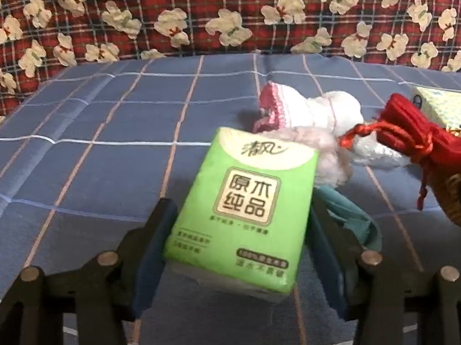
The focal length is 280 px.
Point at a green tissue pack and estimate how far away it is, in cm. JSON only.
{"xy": [238, 232], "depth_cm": 9.5}
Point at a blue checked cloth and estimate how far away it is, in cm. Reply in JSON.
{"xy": [81, 164], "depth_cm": 23.0}
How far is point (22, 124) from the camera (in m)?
0.281
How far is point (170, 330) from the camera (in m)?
0.118
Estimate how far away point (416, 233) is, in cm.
16.8
